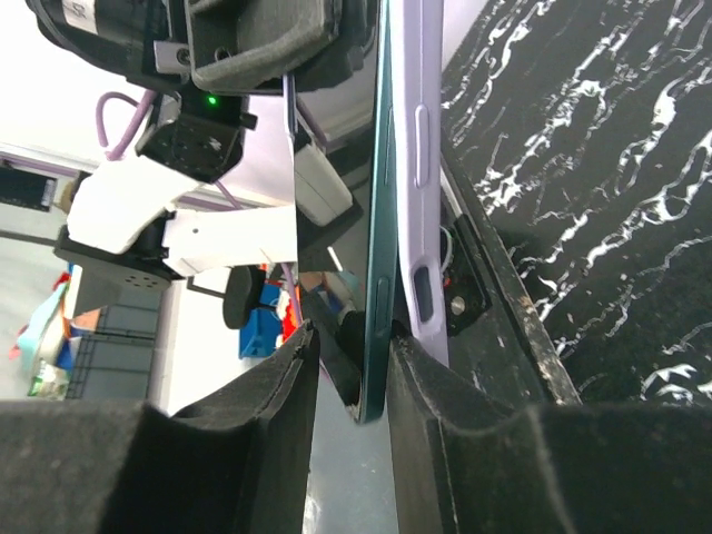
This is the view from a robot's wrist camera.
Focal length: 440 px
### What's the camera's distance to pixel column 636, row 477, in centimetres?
3.1

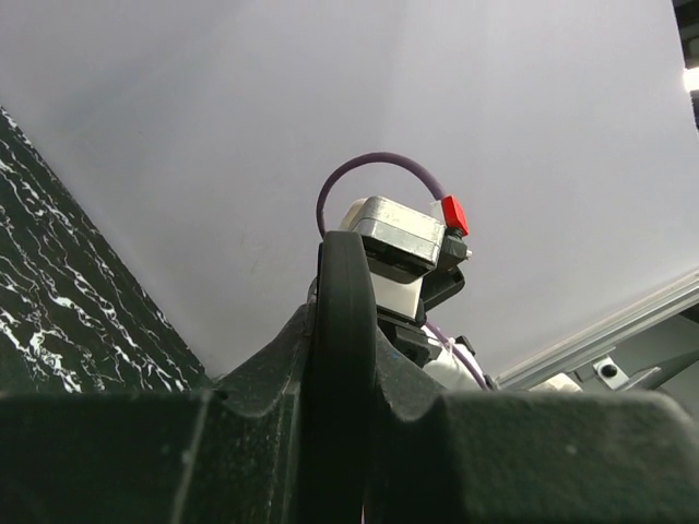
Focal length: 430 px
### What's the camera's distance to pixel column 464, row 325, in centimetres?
80.3

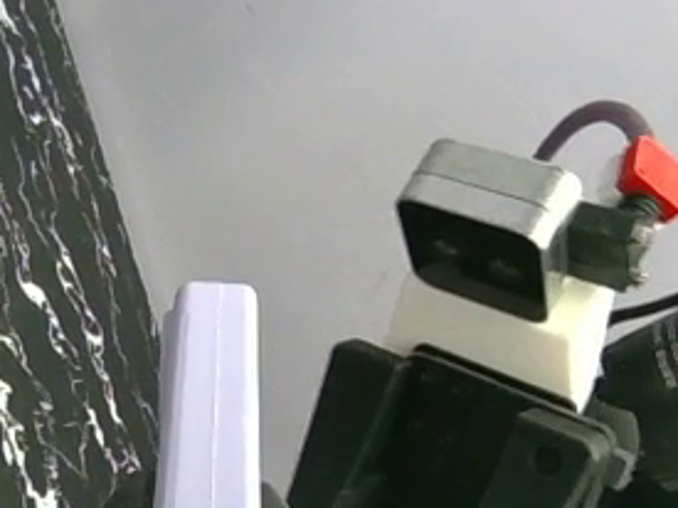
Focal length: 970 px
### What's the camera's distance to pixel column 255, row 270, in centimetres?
83.2

